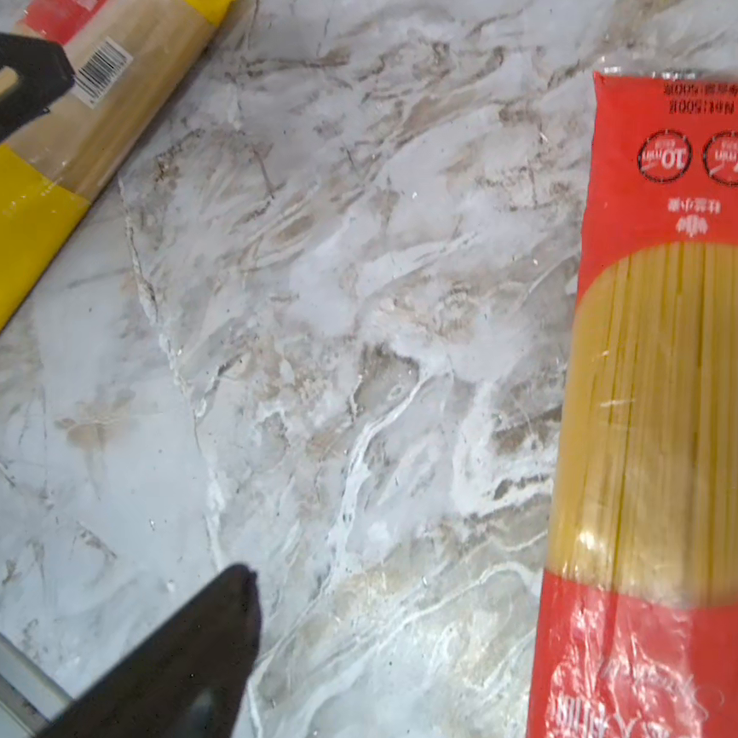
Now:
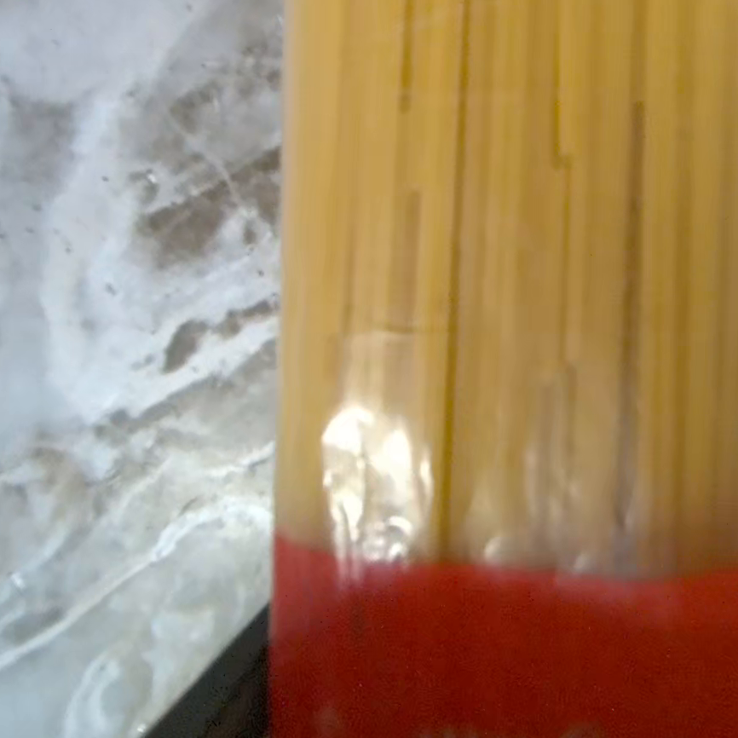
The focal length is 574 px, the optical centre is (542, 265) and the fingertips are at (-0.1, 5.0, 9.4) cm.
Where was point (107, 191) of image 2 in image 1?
[483, 419]
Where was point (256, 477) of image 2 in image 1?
[524, 554]
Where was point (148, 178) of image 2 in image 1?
[498, 416]
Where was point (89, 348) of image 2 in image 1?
[467, 484]
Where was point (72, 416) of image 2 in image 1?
[456, 512]
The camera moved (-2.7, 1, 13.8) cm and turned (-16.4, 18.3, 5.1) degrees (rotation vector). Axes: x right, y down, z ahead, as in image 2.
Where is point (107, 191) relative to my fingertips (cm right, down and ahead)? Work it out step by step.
Match in image 1: (483, 419)
Lens distortion: small
Corrected for the turn = (483, 419) rotated by (16.4, -18.3, -5.1) degrees = (297, 269)
Disparity in x = 297 - 107 = 190 px
Pixels from centre = 297 - 542 = -245 px
Depth = (focal length · move right - pixels from centre · move ahead) / disparity = (574 · (-2.7) - (-245) · 13.8) / 190 = (-1549.8 - (-3381)) / 190 = 1831.2 / 190 = 9.6 cm
Right of the camera = (x - centre x) · depth / focal length = (107 - 542) · 9.6 / 574 = -7.3 cm
Down from the camera = (y - centre y) · depth / focal length = (191 - 265) · 9.6 / 574 = -1.2 cm
Offset = (right, down, depth) - fingertips = (-7.3, -1.2, 9.6) - (-0.1, 5.0, 9.4) = (-7.2, -6.2, 0.2) cm
Between the fingers? no
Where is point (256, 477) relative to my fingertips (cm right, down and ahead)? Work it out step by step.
Match in image 1: (524, 554)
Lens distortion: small, but non-square pixels can throw off triangulation
Estimated depth ≈ 9.8 cm
Right of the camera ≈ -4.9 cm
Down from the camera ≈ 3.4 cm
Offset = (right, down, depth) - fingertips = (-4.9, 3.4, 9.8) - (-0.1, 5.0, 9.4) = (-4.8, -1.6, 0.4) cm
Between the fingers? maybe
